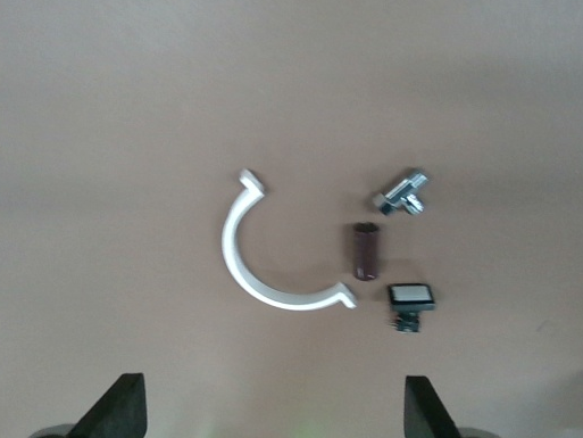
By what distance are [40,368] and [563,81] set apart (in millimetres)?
726

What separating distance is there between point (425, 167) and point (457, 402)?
0.342 metres

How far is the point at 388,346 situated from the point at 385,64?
0.343m

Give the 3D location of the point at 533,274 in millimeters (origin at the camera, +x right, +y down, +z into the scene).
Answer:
(288, 66, 512)

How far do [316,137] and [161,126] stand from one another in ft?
0.535

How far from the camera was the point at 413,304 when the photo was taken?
1.641ft

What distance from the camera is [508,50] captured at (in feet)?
1.380

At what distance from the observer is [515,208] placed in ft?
1.580

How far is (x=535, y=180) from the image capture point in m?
0.468

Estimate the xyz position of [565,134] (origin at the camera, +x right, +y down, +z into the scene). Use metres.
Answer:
(0.283, -0.087, 0.448)

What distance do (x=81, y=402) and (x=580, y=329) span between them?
2.244 feet

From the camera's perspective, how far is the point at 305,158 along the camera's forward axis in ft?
1.553

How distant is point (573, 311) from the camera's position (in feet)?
1.733

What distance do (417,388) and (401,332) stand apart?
437mm

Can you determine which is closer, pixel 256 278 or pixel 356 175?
pixel 356 175

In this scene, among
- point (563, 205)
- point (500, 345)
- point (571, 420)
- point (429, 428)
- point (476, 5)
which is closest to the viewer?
point (429, 428)

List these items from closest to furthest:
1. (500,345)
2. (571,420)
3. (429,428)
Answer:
(429,428), (500,345), (571,420)

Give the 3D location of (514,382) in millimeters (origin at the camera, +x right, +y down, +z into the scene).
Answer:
(300, 220, 574)

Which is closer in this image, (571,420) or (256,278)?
(256,278)

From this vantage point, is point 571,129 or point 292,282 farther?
point 292,282

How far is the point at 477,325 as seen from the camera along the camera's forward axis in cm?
54.3

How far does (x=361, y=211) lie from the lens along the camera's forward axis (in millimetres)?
493

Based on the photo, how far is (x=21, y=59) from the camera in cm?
45.2
